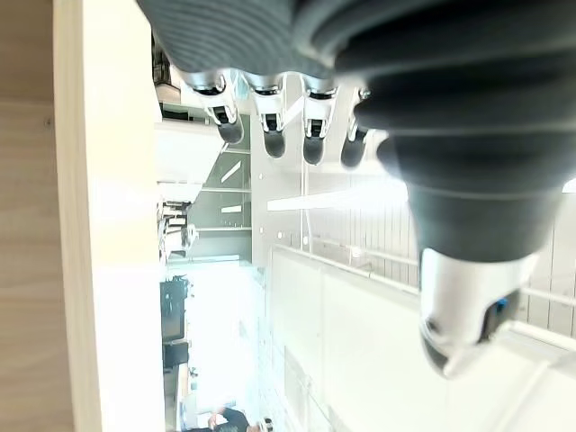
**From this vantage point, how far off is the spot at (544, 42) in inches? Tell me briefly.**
Around 1.5 inches.

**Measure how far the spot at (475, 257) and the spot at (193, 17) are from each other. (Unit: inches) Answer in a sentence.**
They're about 3.4 inches apart.

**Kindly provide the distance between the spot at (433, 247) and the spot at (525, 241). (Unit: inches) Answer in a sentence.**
It comes to 0.8 inches.

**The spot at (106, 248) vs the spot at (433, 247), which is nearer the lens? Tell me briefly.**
The spot at (433, 247), by the look of it.

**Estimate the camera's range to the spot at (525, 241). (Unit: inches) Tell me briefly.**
Approximately 2.5 inches.

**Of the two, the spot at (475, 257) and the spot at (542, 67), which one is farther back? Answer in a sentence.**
The spot at (475, 257) is further.

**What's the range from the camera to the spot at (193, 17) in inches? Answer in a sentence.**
The spot at (193, 17) sits about 2.6 inches away.

